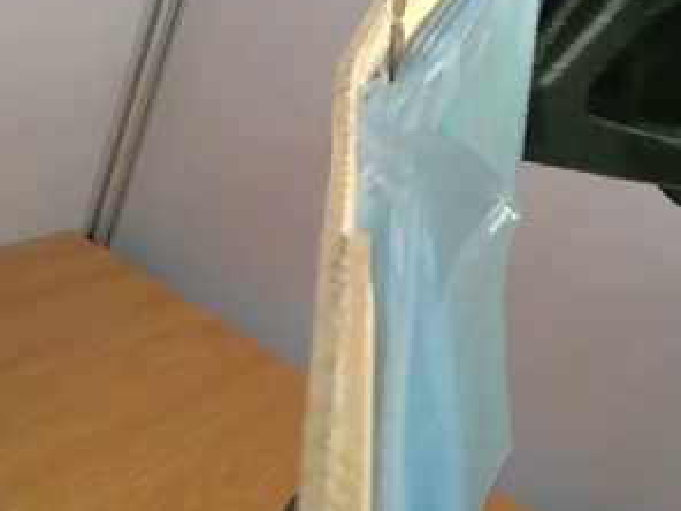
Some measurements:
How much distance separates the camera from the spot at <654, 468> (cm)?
~82.1 centimetres

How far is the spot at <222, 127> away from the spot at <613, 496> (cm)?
~53.4 centimetres

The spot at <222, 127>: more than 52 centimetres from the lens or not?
yes

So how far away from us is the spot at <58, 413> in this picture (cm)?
~71.9 centimetres

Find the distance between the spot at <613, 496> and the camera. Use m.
~0.842 metres

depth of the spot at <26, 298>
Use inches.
~33.6 inches

